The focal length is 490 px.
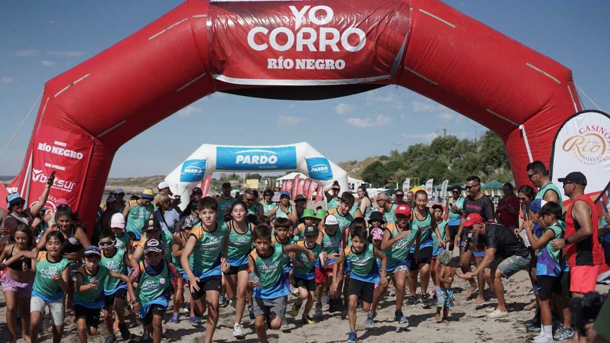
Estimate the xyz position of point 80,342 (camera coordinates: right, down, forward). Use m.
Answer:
(-2.54, 1.94, 5.54)

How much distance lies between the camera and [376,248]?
21.3 feet

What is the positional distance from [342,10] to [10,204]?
5425mm

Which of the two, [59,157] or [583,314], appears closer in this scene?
[583,314]

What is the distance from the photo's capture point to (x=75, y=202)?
25.7ft

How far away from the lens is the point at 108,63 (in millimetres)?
7645

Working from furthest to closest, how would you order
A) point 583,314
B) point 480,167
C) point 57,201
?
point 480,167, point 57,201, point 583,314

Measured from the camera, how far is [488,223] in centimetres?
745

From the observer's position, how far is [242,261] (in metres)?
6.32

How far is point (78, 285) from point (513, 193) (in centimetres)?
682

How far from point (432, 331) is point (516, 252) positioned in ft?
5.06

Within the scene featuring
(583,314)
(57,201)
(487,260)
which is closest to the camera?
(583,314)

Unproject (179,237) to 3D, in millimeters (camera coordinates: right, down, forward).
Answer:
(-1782, 933, 6961)

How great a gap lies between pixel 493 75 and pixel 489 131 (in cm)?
5015

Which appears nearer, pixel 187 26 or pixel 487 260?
pixel 487 260

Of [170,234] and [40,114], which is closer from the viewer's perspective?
[170,234]

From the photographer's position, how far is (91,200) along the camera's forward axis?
8078 mm

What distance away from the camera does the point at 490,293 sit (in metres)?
8.34

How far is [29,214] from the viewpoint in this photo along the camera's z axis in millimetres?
6742

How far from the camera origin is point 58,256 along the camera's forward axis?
5176 millimetres

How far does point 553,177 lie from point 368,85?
340cm

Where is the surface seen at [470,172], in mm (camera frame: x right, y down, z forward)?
(18988, 58, 56156)

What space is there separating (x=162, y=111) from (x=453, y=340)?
5543 millimetres
